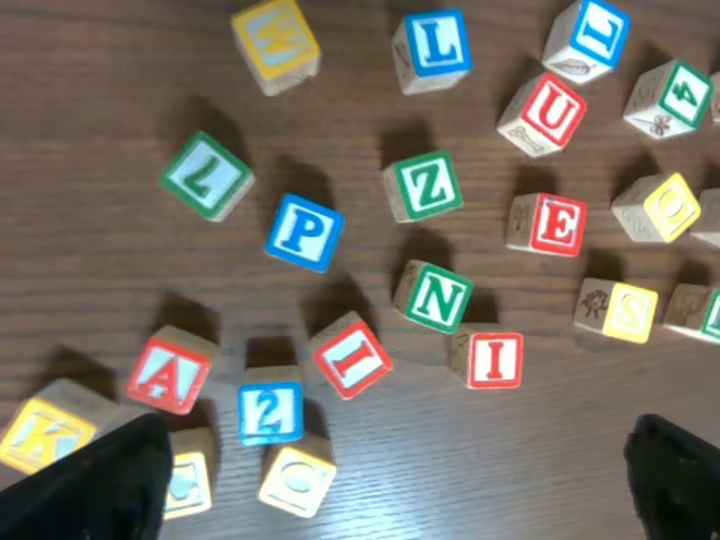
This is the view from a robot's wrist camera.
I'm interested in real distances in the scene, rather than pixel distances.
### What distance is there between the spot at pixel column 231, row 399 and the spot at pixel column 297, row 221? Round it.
That's roughly 0.10 m.

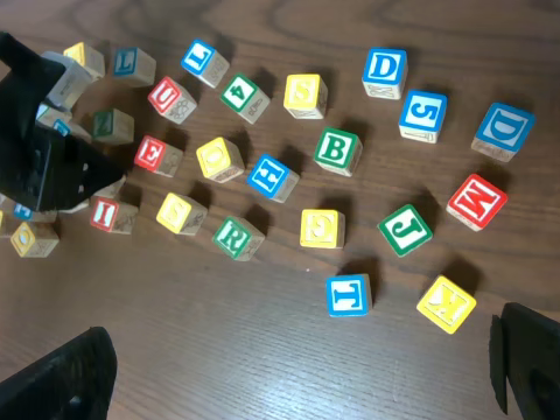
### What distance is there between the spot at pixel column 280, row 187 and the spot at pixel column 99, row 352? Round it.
That's roughly 0.24 m.

